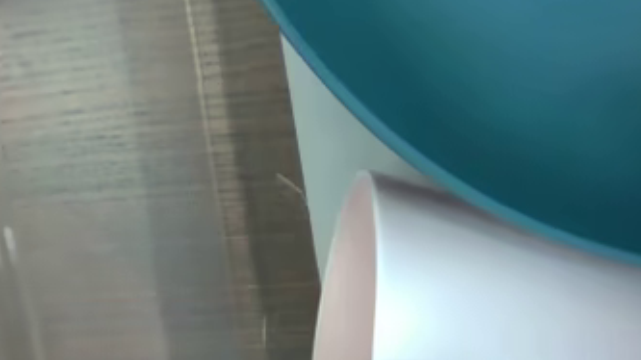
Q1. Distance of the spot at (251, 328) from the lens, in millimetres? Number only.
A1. 184

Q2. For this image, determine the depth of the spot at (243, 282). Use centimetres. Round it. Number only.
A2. 18

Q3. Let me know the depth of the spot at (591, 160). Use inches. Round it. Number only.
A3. 5

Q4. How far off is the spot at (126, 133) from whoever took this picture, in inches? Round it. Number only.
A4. 7

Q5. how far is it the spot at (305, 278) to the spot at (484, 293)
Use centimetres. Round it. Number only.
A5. 8

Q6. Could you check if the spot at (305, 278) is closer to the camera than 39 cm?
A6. Yes.

